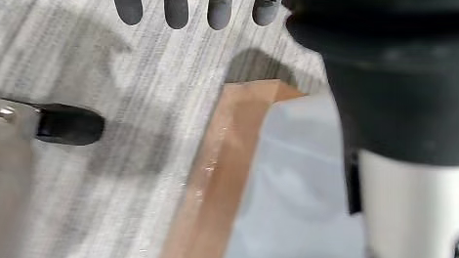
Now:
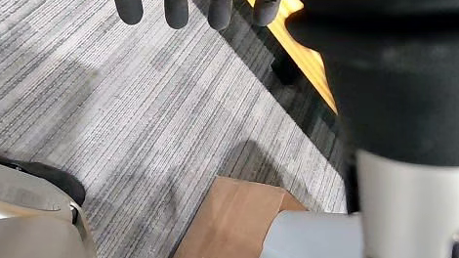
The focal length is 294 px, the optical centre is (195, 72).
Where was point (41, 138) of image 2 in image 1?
[57, 82]
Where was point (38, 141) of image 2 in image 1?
[54, 85]
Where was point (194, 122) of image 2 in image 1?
[192, 40]
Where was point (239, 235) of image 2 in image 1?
[243, 127]
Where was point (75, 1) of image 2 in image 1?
out of view
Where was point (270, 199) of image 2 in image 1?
[266, 93]
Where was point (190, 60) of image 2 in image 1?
out of view
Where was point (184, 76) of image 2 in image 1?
out of view
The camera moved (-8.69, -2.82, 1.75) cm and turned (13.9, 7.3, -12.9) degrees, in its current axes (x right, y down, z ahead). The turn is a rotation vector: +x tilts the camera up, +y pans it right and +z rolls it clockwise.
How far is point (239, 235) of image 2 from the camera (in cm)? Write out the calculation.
In image 1: (243, 127)
Lens distortion: small
Without the rotation = (243, 127) rotated by (-13.9, -7.3, 12.9) degrees = (185, 210)
Disparity in x = 185 - 239 = -54 px
Pixels from centre = 185 - 195 = -10 px
Depth = (focal length * move right - pixels from centre * move ahead) / disparity = (294 * (-8.69) - (-10) * 1.75) / (-54) = (-2554.86 - (-17.5)) / (-54) = -2537.36 / (-54) = 47.0 cm
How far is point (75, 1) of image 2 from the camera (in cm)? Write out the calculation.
In image 1: out of view, so can't triangulate
Estimated depth ≈ 52.8 cm
